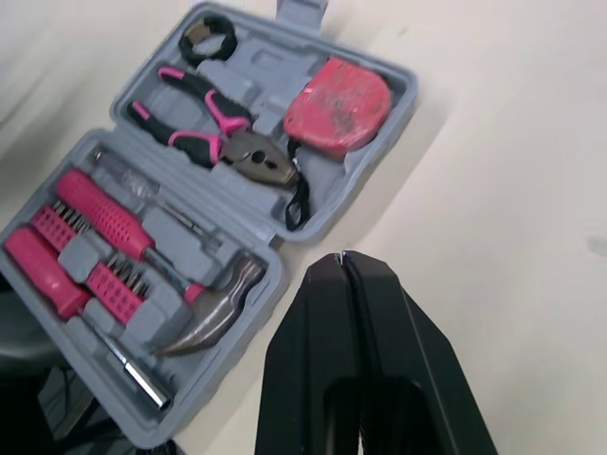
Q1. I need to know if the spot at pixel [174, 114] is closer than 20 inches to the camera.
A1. Yep

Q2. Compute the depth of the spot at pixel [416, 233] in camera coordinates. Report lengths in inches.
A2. Close to 8.3 inches.

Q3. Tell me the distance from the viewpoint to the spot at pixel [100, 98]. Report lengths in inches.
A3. It's about 12.9 inches away.

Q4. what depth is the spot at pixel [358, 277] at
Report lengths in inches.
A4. I'd estimate 3.0 inches.

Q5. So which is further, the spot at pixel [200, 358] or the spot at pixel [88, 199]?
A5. the spot at pixel [88, 199]

